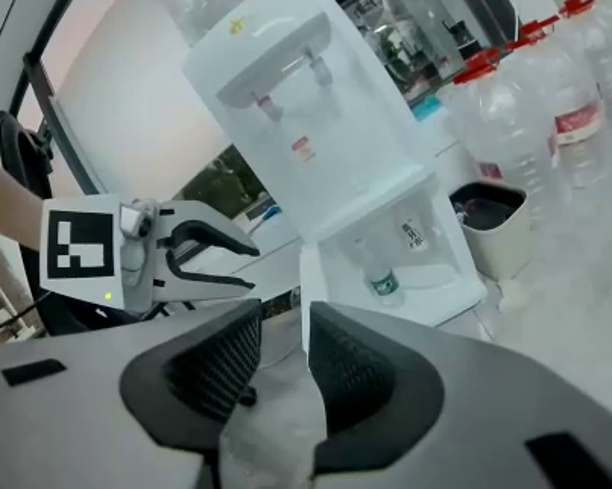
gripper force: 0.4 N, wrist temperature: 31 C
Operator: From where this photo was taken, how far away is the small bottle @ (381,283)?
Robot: 57.3 centimetres
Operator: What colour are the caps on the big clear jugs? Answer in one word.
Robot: Red
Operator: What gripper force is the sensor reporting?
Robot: The gripper force is 0.4 N.
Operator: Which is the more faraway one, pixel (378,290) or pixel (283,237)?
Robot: pixel (283,237)
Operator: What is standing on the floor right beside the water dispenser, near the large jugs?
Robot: a small bin
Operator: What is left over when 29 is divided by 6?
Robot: a remainder of 5
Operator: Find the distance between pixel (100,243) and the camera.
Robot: 14.0 centimetres
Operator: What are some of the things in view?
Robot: water dispenser, bottles, bin, two grippers
